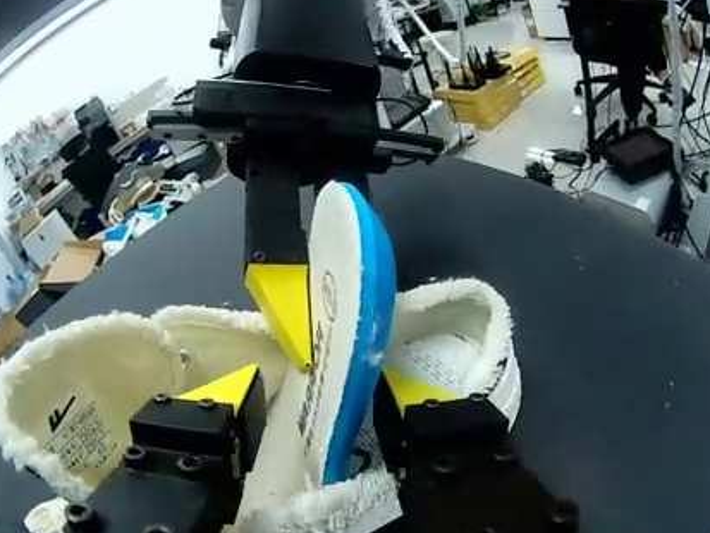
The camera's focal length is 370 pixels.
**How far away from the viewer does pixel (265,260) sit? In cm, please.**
~12.4 centimeters.

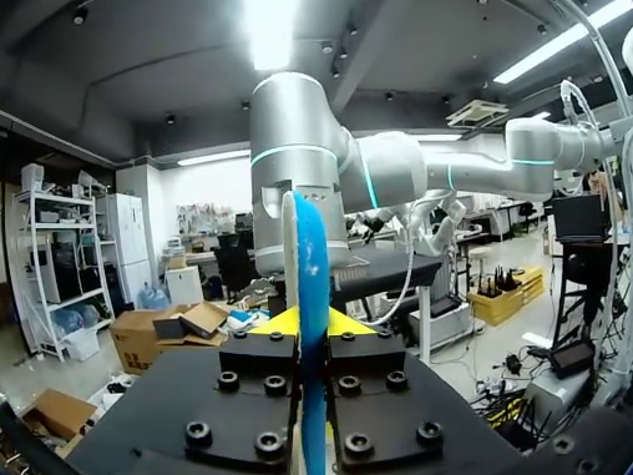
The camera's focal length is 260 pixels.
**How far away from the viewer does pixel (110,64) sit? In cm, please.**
~200.0 centimeters.

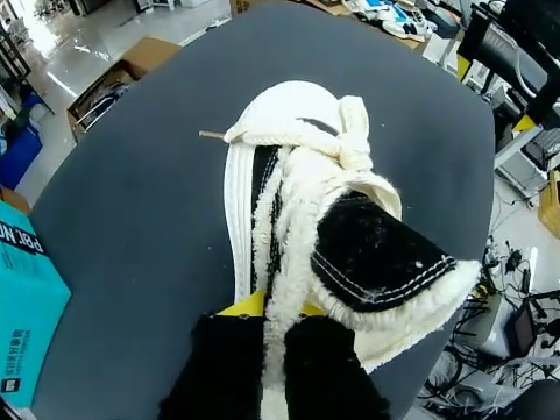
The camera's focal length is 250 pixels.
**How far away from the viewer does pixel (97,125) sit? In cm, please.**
~35.5 centimeters.

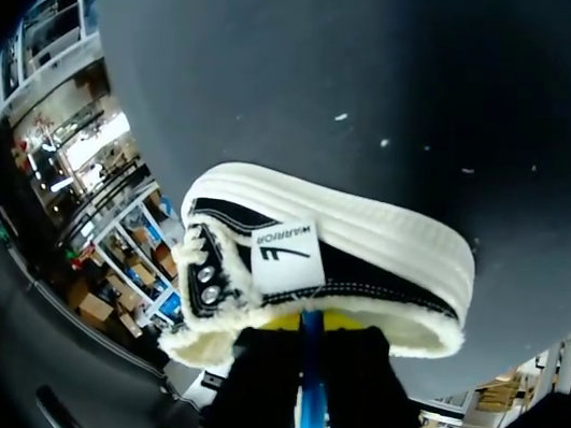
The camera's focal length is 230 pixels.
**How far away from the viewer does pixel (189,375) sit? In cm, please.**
~338.9 centimeters.

